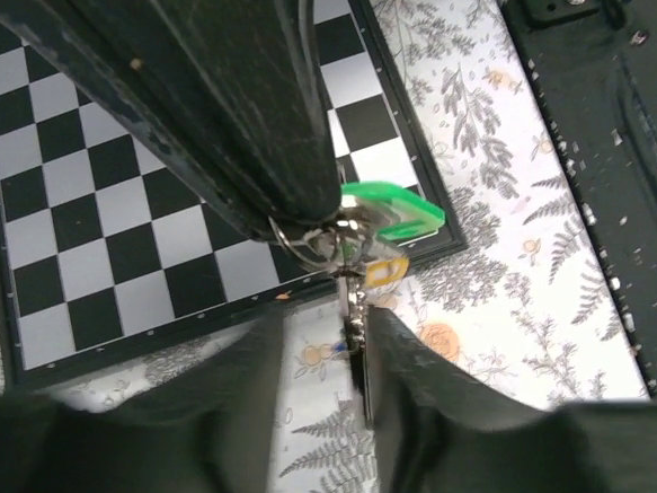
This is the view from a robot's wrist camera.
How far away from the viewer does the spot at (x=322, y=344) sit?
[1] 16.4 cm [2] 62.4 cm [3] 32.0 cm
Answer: [3] 32.0 cm
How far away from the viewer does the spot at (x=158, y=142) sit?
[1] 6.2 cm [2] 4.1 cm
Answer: [1] 6.2 cm
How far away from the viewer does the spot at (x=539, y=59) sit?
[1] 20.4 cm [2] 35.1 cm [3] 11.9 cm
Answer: [2] 35.1 cm
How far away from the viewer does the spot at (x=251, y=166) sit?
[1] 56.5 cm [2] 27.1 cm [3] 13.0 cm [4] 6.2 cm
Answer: [4] 6.2 cm
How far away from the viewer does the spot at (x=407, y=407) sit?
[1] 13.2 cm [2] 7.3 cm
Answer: [2] 7.3 cm
